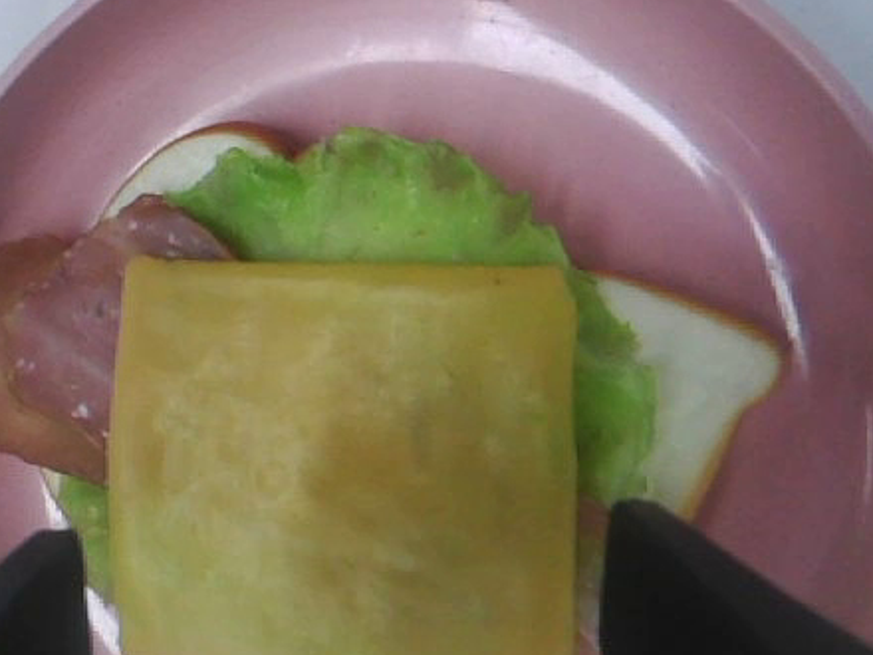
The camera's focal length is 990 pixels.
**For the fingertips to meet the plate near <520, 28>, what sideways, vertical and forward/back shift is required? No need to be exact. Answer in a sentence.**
The hand-frame displacement from the fingertips to the plate is 4 centimeters to the right, 6 centimeters up and 10 centimeters forward.

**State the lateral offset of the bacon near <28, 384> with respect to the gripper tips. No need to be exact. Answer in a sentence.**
The off-center distance of the bacon near <28, 384> from the gripper centerline is 6 centimeters to the left.

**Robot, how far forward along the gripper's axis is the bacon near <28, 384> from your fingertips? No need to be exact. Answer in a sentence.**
Depth-wise, along the approach, the bacon near <28, 384> lies in front of the fingers by 8 centimeters.

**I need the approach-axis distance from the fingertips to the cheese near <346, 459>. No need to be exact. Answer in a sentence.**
Counting only the direction the gripper points, the cheese near <346, 459> is ahead of the jaw tips by 4 centimeters.

